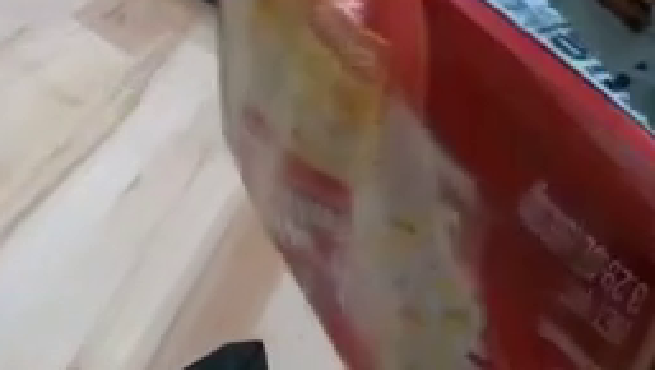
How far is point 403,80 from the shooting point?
0.395 ft

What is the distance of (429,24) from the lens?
114 mm

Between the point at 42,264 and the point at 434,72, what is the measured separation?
28.7cm

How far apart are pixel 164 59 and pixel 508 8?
1.436 feet

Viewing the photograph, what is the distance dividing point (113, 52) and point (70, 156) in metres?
0.10

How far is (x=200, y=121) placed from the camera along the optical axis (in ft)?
1.63

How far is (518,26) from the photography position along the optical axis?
4.14 inches

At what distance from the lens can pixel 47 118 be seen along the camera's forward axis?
43.0 centimetres

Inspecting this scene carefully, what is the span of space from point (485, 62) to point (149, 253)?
31.7cm

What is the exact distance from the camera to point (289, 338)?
40.8 centimetres

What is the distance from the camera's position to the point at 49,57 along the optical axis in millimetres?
467

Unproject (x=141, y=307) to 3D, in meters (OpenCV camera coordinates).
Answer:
(-0.082, 0.055, 0.374)

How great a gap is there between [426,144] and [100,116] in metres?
0.36

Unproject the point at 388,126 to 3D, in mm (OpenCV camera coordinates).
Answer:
(10, -9, 126)

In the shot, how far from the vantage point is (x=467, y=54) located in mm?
109

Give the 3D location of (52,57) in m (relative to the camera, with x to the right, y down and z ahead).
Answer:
(-0.149, -0.069, 0.468)

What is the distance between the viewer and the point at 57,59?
0.47m

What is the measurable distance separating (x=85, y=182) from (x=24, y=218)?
4.3 cm
